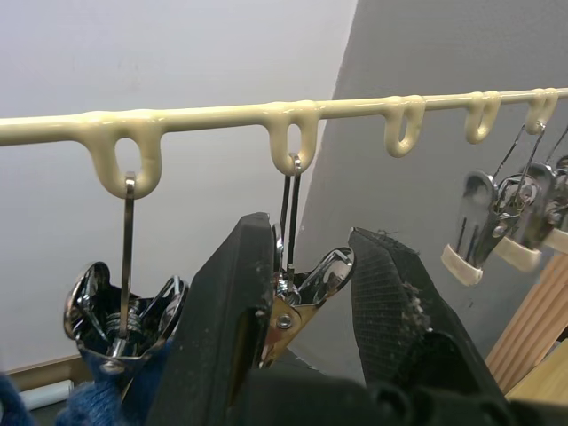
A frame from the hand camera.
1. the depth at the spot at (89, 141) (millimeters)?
80
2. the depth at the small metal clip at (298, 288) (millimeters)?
104
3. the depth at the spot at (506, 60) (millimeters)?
608
